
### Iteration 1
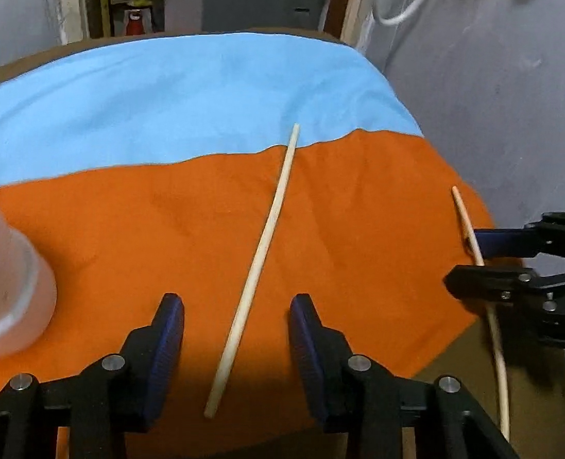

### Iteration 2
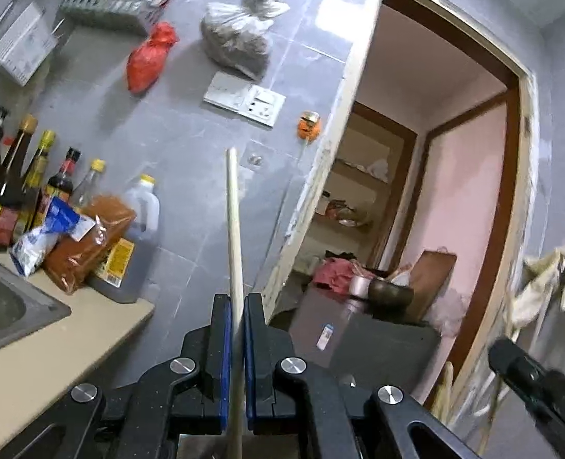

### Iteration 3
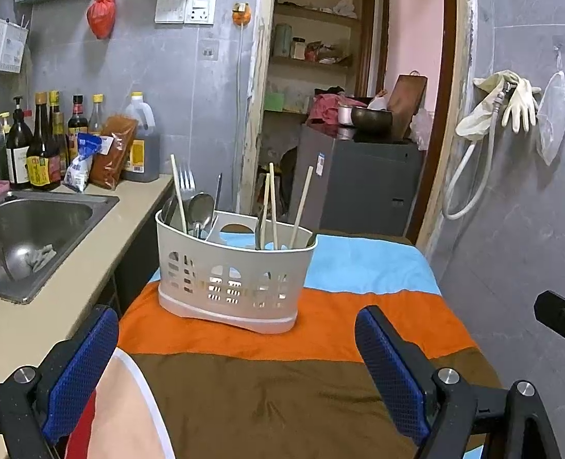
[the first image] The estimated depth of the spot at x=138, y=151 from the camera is 17.1 centimeters.
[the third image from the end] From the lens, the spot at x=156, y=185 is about 16.1 centimeters away.
